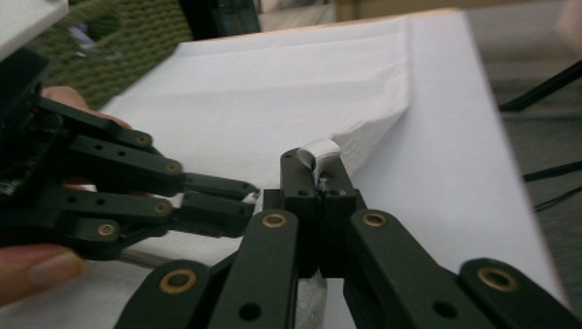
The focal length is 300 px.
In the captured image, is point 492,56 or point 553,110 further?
point 492,56

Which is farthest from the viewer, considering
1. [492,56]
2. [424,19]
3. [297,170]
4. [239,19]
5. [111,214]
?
[239,19]

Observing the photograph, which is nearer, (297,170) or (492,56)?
(297,170)

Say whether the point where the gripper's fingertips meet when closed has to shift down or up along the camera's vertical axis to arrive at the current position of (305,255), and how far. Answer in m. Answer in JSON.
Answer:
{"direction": "down", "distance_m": 0.019}

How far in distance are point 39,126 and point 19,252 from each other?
51mm

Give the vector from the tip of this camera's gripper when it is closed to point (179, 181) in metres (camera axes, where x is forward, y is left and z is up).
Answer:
(0.029, 0.062, -0.002)

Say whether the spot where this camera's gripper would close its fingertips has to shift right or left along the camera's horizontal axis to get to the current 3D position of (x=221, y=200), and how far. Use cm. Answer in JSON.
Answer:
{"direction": "left", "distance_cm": 4.1}

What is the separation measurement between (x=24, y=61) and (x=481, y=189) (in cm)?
23.5

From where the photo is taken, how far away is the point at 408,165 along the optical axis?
0.218m

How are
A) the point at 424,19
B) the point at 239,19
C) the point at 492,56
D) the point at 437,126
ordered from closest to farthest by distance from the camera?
1. the point at 437,126
2. the point at 424,19
3. the point at 492,56
4. the point at 239,19

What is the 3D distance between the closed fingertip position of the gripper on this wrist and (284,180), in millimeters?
25

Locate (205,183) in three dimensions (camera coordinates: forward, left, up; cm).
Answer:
(14.4, 4.1, -0.9)

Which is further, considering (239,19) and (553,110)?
(239,19)

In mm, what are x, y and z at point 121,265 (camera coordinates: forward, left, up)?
(206, 117, -70)

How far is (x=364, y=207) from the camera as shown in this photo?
0.088 m

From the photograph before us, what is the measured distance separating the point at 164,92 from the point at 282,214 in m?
0.401

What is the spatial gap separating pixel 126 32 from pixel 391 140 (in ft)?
1.423

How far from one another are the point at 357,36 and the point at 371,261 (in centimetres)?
41.7

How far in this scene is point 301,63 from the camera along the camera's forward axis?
39.1 centimetres

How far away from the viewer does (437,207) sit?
0.186 meters

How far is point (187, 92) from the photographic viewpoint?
401 millimetres

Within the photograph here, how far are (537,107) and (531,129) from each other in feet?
0.520

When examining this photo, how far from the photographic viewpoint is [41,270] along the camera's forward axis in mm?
109

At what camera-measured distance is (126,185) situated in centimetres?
14.3

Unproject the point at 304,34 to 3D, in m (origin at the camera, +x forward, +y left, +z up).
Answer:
(0.473, -0.022, 0.206)

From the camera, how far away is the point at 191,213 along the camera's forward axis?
0.445 ft

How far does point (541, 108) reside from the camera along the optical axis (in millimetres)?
1229
